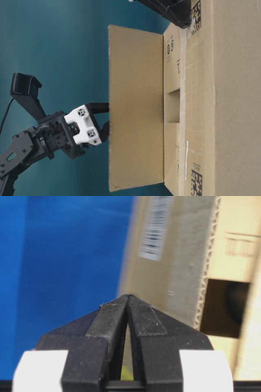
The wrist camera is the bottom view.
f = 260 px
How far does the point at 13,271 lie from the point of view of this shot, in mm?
The camera is 321 mm from the point at 13,271.
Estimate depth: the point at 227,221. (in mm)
It's 218 mm away.
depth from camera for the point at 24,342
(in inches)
It's roughly 12.8 in from the lens.
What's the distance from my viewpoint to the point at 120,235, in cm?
31.7 cm or so.
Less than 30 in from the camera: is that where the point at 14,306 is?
Yes
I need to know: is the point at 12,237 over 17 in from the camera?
No
